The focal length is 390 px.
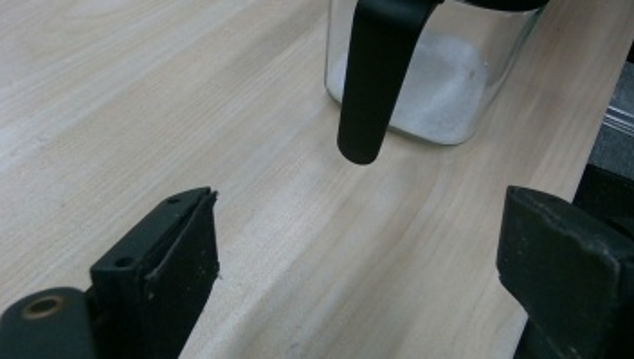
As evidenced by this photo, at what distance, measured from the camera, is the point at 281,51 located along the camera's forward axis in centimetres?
20.4

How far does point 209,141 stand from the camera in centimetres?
16.9

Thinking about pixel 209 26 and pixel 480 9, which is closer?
pixel 480 9

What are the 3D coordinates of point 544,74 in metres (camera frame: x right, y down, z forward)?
(0.120, -0.055, 0.202)

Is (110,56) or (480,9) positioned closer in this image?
(480,9)

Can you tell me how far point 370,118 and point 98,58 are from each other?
0.15m

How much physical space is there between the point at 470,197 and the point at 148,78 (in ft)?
0.51

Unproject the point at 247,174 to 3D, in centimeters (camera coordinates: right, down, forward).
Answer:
(-2.8, -0.2, 16.0)

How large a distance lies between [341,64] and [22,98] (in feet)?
0.47

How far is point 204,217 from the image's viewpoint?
9.0cm

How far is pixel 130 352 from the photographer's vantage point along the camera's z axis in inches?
2.61

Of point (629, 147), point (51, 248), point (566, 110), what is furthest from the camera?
point (629, 147)

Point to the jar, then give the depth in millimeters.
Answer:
(436, 73), 136 millimeters

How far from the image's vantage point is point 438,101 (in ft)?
0.48

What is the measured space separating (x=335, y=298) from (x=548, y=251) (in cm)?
7.3

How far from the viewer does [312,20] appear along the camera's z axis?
0.721 feet

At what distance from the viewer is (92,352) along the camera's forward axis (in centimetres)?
5.2

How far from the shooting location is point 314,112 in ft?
0.59
